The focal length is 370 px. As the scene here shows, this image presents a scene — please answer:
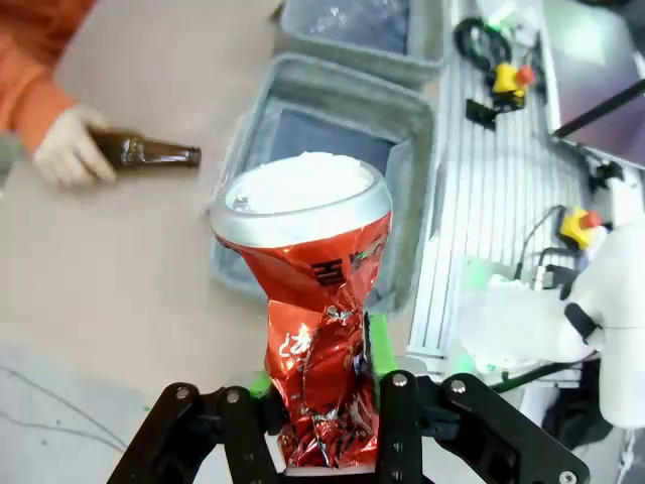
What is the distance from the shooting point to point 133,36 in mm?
435

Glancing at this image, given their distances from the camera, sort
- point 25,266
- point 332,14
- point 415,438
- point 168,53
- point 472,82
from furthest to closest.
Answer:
1. point 472,82
2. point 332,14
3. point 168,53
4. point 25,266
5. point 415,438

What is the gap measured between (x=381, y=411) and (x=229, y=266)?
32.3 cm

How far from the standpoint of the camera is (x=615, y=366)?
1.035 feet

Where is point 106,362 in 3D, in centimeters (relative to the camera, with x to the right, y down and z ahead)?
(-26.1, 13.8, 37.1)

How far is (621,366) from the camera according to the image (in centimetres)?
30.4

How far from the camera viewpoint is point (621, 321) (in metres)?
0.306

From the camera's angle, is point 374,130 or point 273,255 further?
point 374,130

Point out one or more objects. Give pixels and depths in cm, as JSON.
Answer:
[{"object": "Bottle basket", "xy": [408, 151], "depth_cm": 48.7}, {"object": "crushed red can", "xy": [317, 334], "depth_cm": 11.4}]

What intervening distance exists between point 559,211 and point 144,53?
0.890 metres

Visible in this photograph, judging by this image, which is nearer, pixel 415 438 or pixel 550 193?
pixel 415 438

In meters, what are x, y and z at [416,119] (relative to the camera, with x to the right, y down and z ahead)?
(0.126, -0.173, 0.461)

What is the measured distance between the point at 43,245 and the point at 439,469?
907mm

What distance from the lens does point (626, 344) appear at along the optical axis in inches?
11.71

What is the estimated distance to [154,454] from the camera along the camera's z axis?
7.7 centimetres

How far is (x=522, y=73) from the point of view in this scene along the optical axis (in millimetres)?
654

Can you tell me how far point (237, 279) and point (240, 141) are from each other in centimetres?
14.4

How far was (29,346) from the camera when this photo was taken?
346mm
